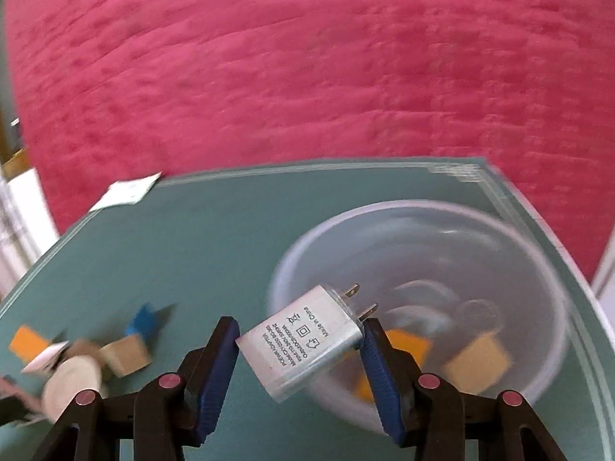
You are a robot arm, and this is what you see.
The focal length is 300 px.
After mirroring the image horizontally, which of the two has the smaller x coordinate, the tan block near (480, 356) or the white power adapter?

the tan block

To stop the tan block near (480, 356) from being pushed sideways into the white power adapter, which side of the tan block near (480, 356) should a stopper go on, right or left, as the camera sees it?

left

